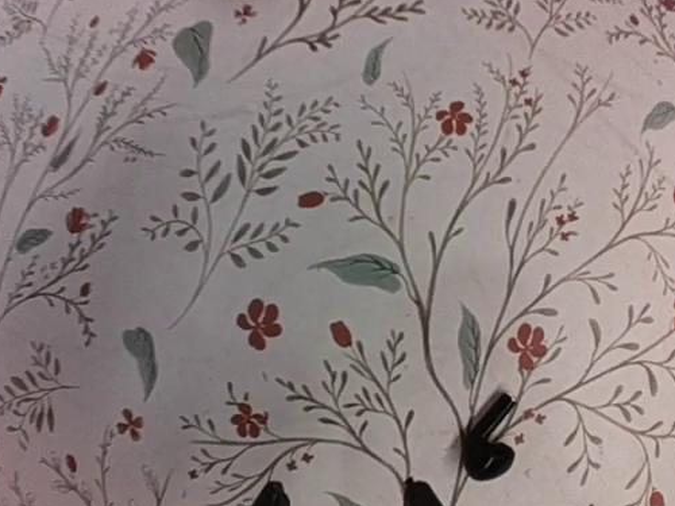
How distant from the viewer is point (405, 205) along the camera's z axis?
0.534ft

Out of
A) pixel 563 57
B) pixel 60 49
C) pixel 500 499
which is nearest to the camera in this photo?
pixel 500 499

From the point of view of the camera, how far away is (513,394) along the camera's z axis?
0.489 ft

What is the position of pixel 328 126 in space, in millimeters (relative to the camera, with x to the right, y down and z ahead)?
(-3, -48, 170)

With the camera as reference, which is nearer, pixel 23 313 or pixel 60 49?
pixel 23 313

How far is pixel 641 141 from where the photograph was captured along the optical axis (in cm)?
15.8

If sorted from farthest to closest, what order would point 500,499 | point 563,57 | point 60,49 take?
point 60,49, point 563,57, point 500,499

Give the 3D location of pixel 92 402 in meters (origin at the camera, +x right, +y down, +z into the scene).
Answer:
(-0.100, 0.060, 0.163)

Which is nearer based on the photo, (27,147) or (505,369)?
(505,369)

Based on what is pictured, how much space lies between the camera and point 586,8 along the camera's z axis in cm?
16.9

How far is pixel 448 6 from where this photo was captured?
17.4 cm

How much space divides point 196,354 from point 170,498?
6.0 cm

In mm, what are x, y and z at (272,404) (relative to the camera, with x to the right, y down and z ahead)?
(-23, 54, 157)

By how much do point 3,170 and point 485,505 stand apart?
25.8 cm

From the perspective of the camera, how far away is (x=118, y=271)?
0.556 ft

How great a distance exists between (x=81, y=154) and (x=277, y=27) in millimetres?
101

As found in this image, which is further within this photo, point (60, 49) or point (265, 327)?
point (60, 49)

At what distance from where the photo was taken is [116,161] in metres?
0.18

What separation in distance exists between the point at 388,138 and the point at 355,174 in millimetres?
19

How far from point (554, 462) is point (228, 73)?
19.8cm

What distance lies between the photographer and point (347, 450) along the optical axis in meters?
0.15

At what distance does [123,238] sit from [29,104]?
0.10m

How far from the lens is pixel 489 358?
0.498 ft
